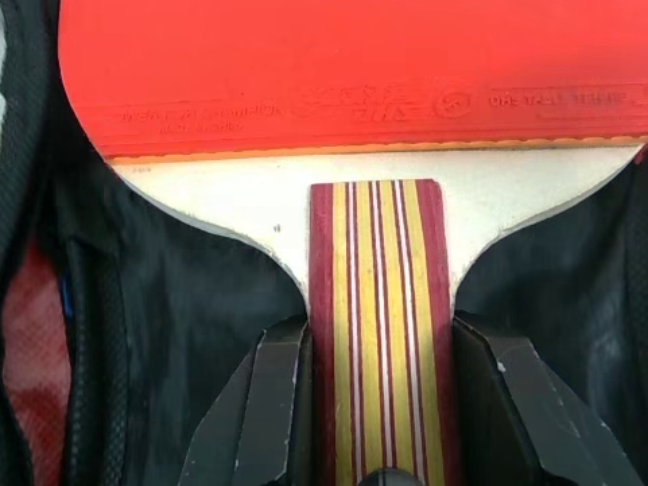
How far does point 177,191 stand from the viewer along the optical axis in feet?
0.354

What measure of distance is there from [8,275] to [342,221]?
67mm

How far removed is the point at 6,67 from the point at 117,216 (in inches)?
1.67

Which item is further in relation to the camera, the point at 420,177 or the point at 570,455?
the point at 420,177

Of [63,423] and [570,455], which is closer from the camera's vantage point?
[570,455]

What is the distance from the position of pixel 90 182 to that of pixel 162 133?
0.071 feet

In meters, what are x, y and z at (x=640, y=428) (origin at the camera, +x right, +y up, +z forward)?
(0.061, -0.036, 0.102)

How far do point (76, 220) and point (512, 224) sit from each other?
0.304ft

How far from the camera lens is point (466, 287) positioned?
0.101 metres

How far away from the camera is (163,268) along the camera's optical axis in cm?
12.0

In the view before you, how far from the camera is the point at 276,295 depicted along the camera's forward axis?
11.8cm

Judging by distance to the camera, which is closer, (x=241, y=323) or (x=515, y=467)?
(x=515, y=467)

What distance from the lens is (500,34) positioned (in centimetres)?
11.1

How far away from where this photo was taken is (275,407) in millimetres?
66

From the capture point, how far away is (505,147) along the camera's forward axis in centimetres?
10.7

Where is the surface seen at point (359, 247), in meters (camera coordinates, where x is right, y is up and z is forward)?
(0.006, -0.001, 0.097)

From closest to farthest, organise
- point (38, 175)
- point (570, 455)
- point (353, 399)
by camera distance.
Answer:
1. point (570, 455)
2. point (353, 399)
3. point (38, 175)

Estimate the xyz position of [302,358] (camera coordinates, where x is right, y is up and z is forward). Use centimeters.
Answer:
(-0.3, -1.7, 7.7)

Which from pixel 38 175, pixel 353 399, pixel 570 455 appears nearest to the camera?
pixel 570 455

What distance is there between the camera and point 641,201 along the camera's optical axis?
118 millimetres

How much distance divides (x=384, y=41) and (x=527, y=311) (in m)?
0.064

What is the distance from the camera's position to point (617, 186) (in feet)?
0.369
